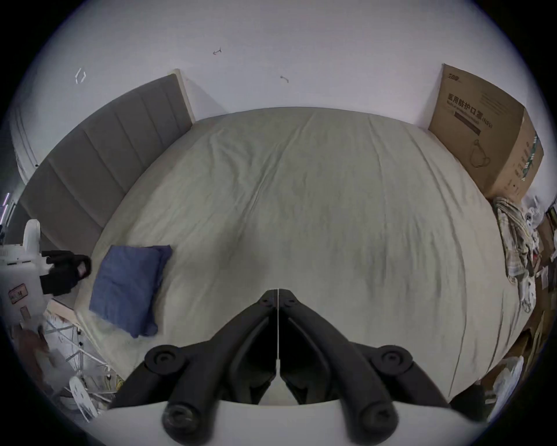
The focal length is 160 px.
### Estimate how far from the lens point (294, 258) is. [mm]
259

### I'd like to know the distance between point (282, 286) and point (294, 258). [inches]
1.9

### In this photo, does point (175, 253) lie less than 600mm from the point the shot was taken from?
yes

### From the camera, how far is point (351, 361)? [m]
0.042

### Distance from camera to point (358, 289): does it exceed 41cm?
no

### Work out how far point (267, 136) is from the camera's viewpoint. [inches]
20.2

